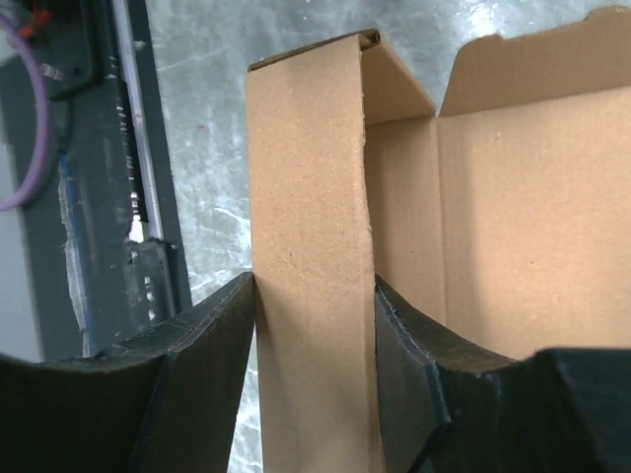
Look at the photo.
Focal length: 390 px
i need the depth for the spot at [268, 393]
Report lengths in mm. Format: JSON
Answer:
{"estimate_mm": 133}
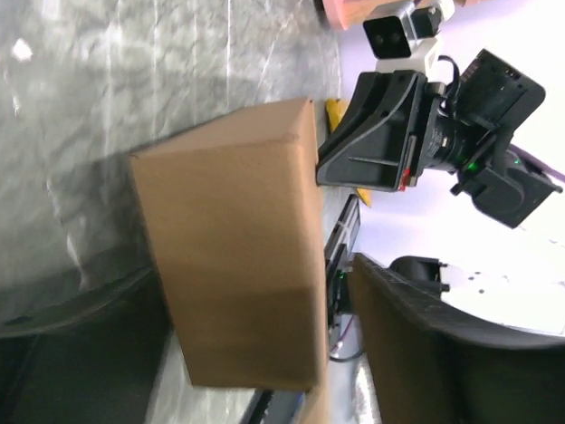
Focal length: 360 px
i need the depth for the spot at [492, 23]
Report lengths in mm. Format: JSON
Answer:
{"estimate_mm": 578}
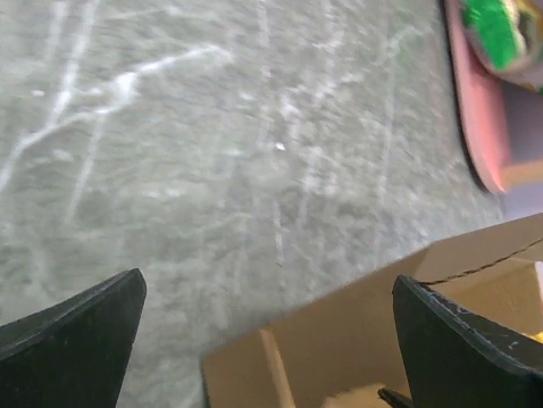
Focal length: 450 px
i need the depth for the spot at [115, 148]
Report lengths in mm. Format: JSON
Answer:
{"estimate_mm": 227}
